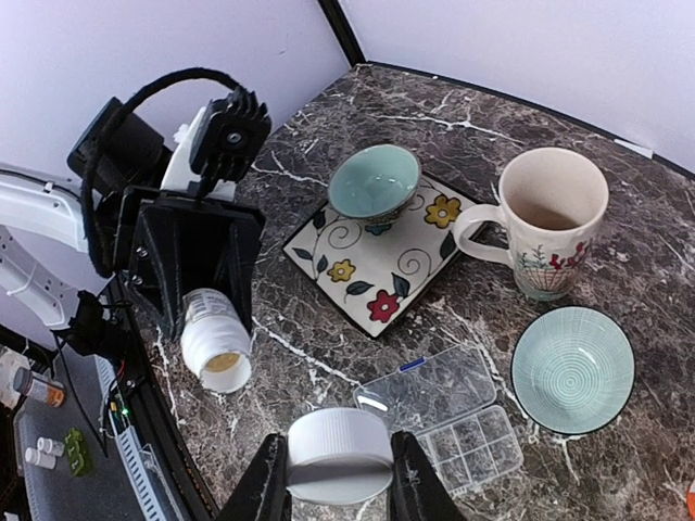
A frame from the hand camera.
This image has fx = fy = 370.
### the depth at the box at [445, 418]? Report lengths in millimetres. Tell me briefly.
Around 332 mm.

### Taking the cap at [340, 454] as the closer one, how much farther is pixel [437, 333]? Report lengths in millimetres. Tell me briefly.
309 mm behind.

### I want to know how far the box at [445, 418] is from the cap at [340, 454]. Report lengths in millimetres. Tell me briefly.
About 300 mm.

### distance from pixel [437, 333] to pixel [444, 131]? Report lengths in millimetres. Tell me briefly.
322 mm

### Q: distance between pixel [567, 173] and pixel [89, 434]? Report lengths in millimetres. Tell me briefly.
Roughly 776 mm.

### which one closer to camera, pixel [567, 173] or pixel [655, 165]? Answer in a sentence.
It looks like pixel [567, 173] is nearer.

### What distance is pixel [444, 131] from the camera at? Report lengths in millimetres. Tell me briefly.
About 536 mm.

